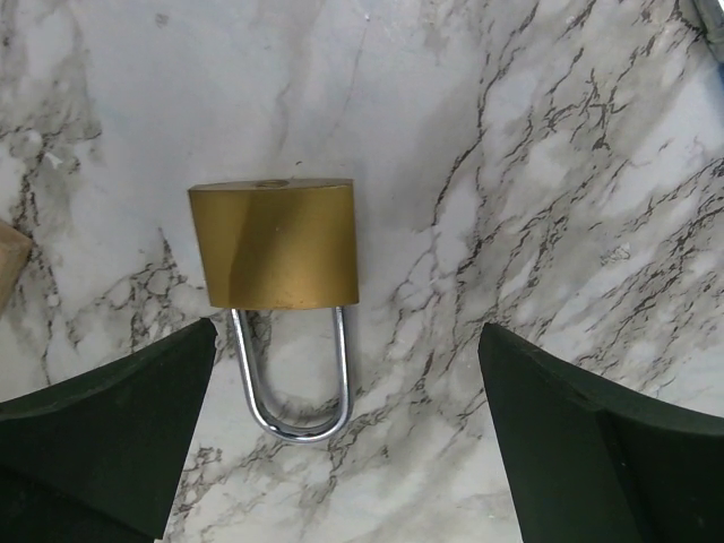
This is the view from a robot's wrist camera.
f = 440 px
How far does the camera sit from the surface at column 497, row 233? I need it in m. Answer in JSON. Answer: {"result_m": 0.165}
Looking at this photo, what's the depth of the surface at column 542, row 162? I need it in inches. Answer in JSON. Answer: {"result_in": 6.1}
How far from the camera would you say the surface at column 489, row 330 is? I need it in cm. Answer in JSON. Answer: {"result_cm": 13.9}
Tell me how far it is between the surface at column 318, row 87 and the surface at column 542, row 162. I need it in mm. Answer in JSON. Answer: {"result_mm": 81}
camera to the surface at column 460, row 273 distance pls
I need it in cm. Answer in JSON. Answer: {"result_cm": 17.2}
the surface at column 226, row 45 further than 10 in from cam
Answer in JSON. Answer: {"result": false}
